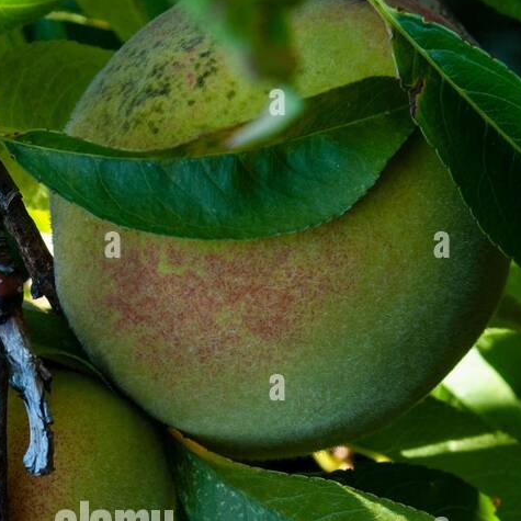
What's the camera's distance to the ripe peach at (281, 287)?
36.5 centimeters or so.
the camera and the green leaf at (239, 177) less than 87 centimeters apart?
Yes
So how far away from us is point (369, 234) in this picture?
About 36.1 centimeters.
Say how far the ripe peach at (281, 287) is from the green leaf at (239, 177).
It comes to 1.9 centimeters.
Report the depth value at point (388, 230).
About 36.1 centimeters from the camera.
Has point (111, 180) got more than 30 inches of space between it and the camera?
No
